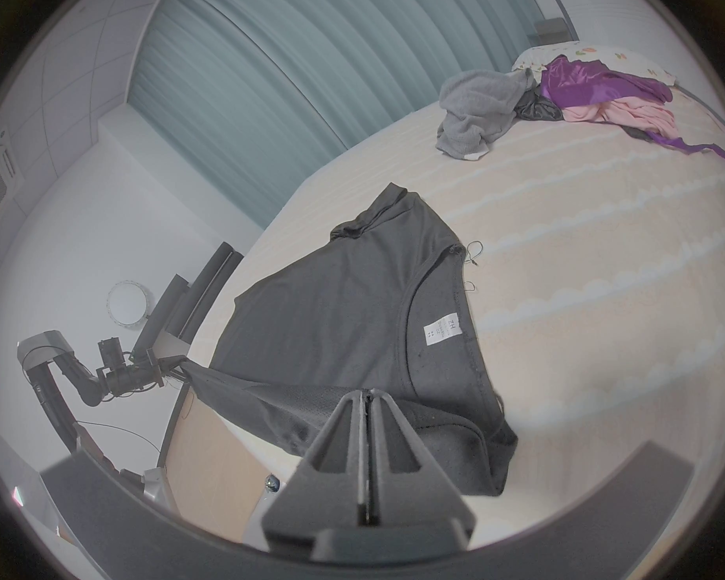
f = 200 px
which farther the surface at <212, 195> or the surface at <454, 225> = the surface at <212, 195>
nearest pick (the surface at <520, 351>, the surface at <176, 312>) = the surface at <520, 351>
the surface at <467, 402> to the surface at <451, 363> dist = 32 mm
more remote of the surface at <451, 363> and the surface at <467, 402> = the surface at <451, 363>
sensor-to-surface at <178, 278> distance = 1678 mm
